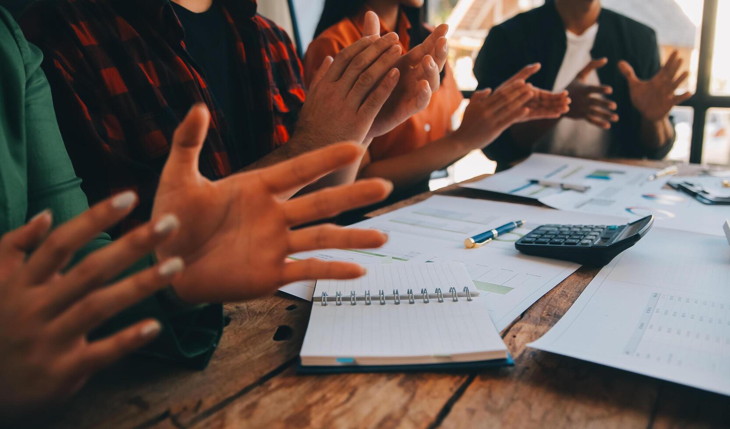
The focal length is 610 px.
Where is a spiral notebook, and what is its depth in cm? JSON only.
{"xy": [401, 321], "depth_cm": 39.5}
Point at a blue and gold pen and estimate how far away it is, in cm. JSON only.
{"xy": [491, 235], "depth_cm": 56.9}
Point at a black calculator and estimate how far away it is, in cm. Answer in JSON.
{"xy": [583, 240], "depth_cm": 51.0}
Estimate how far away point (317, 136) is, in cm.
56.1
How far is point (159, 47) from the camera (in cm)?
62.2
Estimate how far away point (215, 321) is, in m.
0.388
